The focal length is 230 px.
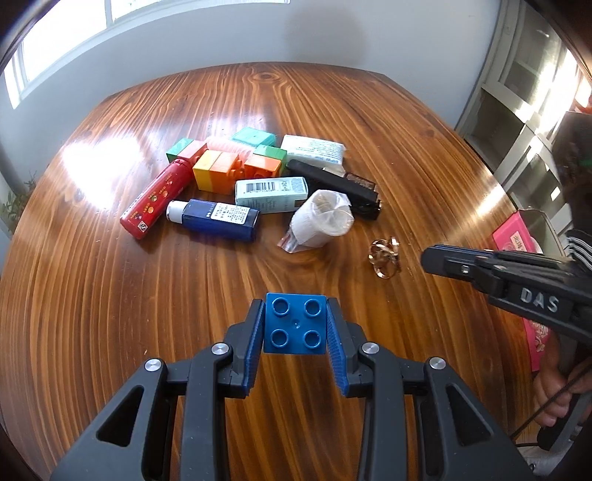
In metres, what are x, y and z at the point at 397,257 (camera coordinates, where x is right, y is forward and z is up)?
(0.099, 0.200, -0.008)

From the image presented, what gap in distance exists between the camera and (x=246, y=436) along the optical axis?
11.6cm

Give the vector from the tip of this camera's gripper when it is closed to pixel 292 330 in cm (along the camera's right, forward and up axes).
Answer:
(0.0, -2.3, -0.6)

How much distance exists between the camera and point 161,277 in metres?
0.17

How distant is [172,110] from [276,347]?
432 millimetres

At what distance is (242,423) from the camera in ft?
0.40

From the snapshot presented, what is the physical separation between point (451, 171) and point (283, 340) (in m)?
0.37

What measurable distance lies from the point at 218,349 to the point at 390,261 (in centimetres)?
17.1

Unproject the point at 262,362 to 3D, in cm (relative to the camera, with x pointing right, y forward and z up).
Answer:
(-2.2, 14.6, -8.0)

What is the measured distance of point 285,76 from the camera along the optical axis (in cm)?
43.8

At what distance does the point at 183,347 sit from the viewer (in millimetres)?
144

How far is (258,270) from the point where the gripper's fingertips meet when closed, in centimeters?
6.1

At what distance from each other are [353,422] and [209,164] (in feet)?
0.83

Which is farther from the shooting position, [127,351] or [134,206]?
[134,206]

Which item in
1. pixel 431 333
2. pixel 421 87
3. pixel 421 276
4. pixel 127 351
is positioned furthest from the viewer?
pixel 421 87

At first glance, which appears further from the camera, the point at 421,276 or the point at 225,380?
the point at 421,276

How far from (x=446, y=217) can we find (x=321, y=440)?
0.27 meters

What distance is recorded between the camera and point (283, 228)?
20.5 centimetres

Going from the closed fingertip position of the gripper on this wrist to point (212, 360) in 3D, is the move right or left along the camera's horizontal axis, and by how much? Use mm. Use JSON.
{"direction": "left", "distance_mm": 28}

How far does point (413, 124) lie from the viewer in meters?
0.37

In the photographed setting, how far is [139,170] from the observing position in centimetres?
23.4

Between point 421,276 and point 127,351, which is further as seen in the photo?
point 421,276

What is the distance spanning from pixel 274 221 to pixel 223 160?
7.9 centimetres

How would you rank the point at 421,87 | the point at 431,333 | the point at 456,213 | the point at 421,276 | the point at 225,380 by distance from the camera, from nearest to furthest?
the point at 225,380, the point at 431,333, the point at 421,276, the point at 456,213, the point at 421,87

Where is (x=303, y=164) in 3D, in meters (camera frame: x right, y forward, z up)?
(0.010, 0.211, 0.081)

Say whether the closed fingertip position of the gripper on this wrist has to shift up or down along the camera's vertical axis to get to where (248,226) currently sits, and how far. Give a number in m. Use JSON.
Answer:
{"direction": "up", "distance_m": 0.052}

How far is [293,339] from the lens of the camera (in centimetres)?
10.6
